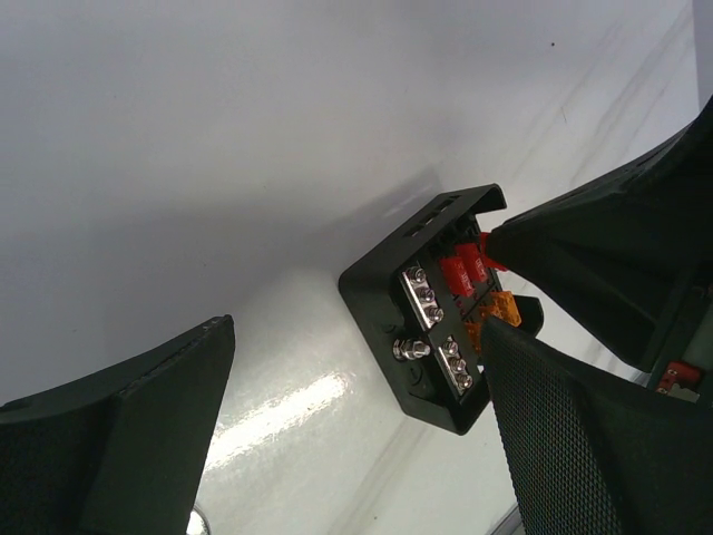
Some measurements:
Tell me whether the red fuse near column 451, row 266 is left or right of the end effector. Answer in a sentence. Pretty sure it's right.
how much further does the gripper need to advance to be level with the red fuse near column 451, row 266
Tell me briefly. 4.1 cm in the pointing direction.
